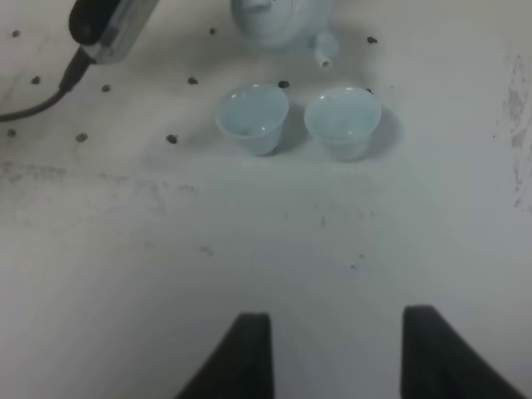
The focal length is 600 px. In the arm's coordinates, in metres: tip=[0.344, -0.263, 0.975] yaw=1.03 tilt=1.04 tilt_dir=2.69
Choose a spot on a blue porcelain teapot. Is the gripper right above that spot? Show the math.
Blue porcelain teapot: pixel (281, 2)
Where the gripper would land: below the picture
Error right in the picture ≈ -0.043 m
Error up in the picture ≈ 0.304 m
Picture right, in the arm's axes = (cos(yaw), sin(yaw)) = (cos(1.03), sin(1.03)) = (0.515, 0.857)
Picture up, in the arm's axes = (-sin(yaw), cos(yaw)) = (-0.857, 0.515)
Move = error right × picture right + error up × picture up = -0.043 × (0.515, 0.857) + 0.304 × (-0.857, 0.515) = (-0.283, 0.120) m
Target = tip + move = (0.344, -0.263) + (-0.283, 0.120) = (0.061, -0.143) m
Length of the move = √((-0.283)² + 0.120²) = 0.307 m
Lined up (within 0.02 m)? 0.307 ≥ 0.02, so no
